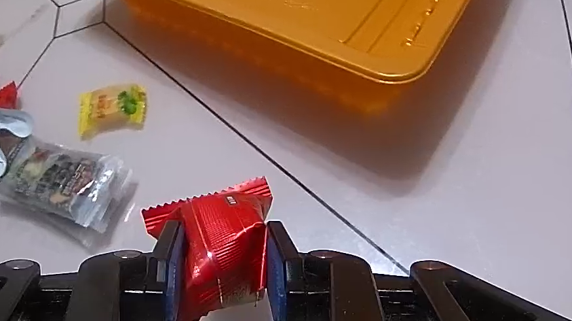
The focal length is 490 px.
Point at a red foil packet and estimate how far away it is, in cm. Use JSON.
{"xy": [225, 257], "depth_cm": 12.0}
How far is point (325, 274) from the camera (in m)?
0.092
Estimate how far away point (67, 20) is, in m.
0.391
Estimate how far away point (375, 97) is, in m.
0.254
